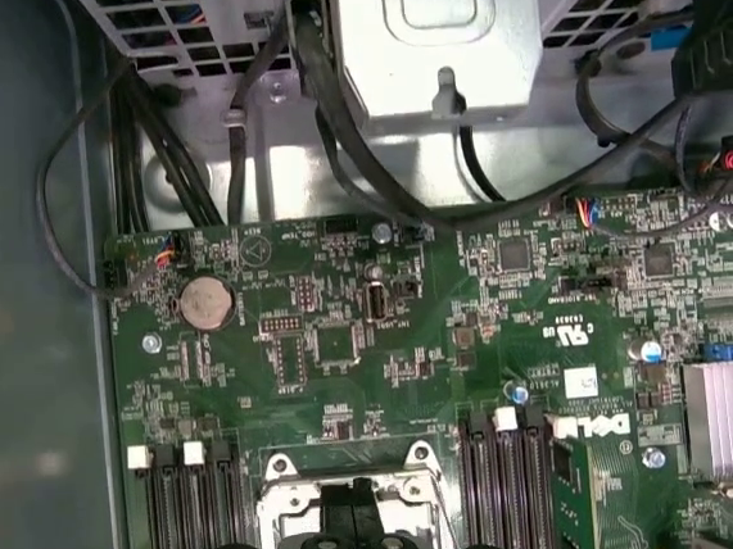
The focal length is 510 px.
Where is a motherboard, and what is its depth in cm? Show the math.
Pixel: (517, 375)
Edges: (117, 393), (723, 393)
Apparent size = 723 - 117 = 606 px
True size ≈ 23.4 cm
Depth = focal length × true size / apparent size = 510 × 23.4 / 606 = 19.7 cm
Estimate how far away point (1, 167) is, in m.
0.146
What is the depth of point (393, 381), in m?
0.202
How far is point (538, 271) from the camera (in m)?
0.203
